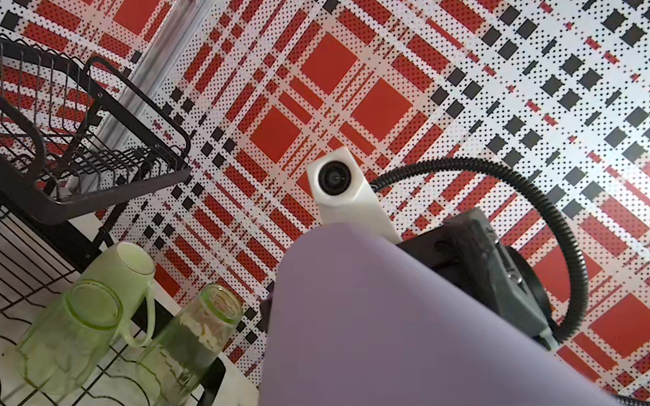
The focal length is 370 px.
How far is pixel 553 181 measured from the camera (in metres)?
0.65

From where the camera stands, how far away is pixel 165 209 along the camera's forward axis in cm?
71.4

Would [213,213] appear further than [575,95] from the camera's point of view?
Yes

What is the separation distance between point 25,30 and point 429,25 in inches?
23.02

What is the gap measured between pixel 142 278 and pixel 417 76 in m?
0.51

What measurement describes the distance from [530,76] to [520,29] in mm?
65

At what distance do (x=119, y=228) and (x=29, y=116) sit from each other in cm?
27.1

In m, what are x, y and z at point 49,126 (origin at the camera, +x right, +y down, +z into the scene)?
(-0.470, -0.125, 0.571)

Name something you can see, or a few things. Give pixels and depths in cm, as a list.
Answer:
- pale-green mug (119, 269): 40.4 cm

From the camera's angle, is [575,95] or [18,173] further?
[575,95]

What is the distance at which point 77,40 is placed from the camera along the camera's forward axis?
1.699 feet

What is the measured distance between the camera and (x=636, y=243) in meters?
0.65

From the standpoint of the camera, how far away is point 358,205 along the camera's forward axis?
26.8 centimetres

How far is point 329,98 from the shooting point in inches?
26.25

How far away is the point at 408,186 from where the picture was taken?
0.67 m

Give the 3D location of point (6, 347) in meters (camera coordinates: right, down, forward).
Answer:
(-0.350, 0.149, 0.346)

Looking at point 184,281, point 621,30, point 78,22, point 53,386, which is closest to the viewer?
point 53,386

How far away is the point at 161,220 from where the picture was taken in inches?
28.20
